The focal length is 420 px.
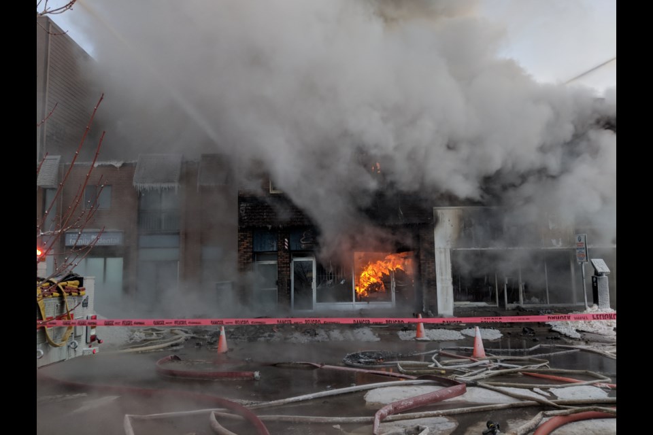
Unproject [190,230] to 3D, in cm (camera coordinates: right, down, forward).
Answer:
(-467, 45, 1450)

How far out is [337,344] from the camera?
28.9 ft

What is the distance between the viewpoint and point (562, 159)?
35.2ft

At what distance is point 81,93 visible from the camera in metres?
19.7

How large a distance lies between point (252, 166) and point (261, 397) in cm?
813

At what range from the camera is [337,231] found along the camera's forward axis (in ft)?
39.3

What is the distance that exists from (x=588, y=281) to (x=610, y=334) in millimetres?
3848

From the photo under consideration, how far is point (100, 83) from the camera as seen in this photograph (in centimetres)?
1930

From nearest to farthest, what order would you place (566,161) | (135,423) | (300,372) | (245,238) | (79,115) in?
(135,423), (300,372), (566,161), (245,238), (79,115)

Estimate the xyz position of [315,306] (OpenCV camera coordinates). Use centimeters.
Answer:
(-31, 264, 1251)

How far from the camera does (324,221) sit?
11789 millimetres

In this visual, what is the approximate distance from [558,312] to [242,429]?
10406 mm

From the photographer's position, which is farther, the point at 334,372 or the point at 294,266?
the point at 294,266

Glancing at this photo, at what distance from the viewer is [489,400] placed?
475 centimetres

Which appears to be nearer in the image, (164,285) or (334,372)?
(334,372)

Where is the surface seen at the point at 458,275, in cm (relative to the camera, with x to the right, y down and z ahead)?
(388, 171, 1248)

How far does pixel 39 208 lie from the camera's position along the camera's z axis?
48.1 feet

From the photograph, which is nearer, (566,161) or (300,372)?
(300,372)

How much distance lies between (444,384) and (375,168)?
674 cm

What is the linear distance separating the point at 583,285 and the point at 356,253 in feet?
20.4

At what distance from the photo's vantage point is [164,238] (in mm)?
14688

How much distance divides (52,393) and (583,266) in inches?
466

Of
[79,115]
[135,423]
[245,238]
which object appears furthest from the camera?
[79,115]
